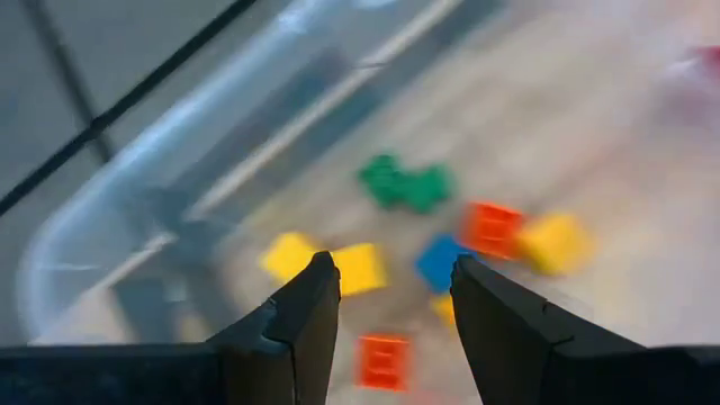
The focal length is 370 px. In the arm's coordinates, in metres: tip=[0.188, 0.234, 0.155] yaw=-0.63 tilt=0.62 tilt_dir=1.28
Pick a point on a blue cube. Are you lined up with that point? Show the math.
Blue cube: at (439, 258)
Going straight down, the gripper lands at: (427, 282)
Error right in the picture ~ 0.008 m
Error up in the picture ~ 0.014 m
Picture right, in the arm's axes = (cos(yaw), sin(yaw)) = (cos(-0.63), sin(-0.63)) = (0.808, -0.589)
Picture up, in the arm's axes = (-sin(yaw), cos(yaw)) = (0.589, 0.808)
Move = error right * picture right + error up * picture up = 0.008 * (0.808, -0.589) + 0.014 * (0.589, 0.808) = (0.015, 0.007) m
Goal = tip + move = (0.188, 0.234) + (0.015, 0.007) = (0.203, 0.241) m
Distance to move = sqrt(0.015**2 + 0.007**2) = 0.017 m
Lined up (within 0.02 m)? 0.017 < 0.02, so yes
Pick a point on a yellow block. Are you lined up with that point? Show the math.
Yellow block: at (554, 241)
Going straight down, the gripper lands at: (427, 282)
Error right in the picture ~ 0.077 m
Error up in the picture ~ 0.022 m
Picture right, in the arm's axes = (cos(yaw), sin(yaw)) = (cos(-0.63), sin(-0.63)) = (0.808, -0.589)
Picture up, in the arm's axes = (-sin(yaw), cos(yaw)) = (0.589, 0.808)
Move = error right * picture right + error up * picture up = 0.077 * (0.808, -0.589) + 0.022 * (0.589, 0.808) = (0.075, -0.028) m
Goal = tip + move = (0.188, 0.234) + (0.075, -0.028) = (0.263, 0.206) m
Distance to move = sqrt(0.075**2 + (-0.028)**2) = 0.080 m
Lined up (within 0.02 m)? 0.080 >= 0.02, so no
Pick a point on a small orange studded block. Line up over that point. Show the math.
Small orange studded block: at (384, 349)
Going straight down, the gripper lands at: (427, 282)
Error right in the picture ~ -0.032 m
Error up in the picture ~ -0.044 m
Picture right, in the arm's axes = (cos(yaw), sin(yaw)) = (cos(-0.63), sin(-0.63)) = (0.808, -0.589)
Picture up, in the arm's axes = (-sin(yaw), cos(yaw)) = (0.589, 0.808)
Move = error right * picture right + error up * picture up = -0.032 * (0.808, -0.589) + (-0.044) * (0.589, 0.808) = (-0.052, -0.017) m
Goal = tip + move = (0.188, 0.234) + (-0.052, -0.017) = (0.136, 0.217) m
Distance to move = sqrt((-0.052)**2 + (-0.017)**2) = 0.055 m
Lined up before moving (within 0.02 m)? 0.055 >= 0.02, so no
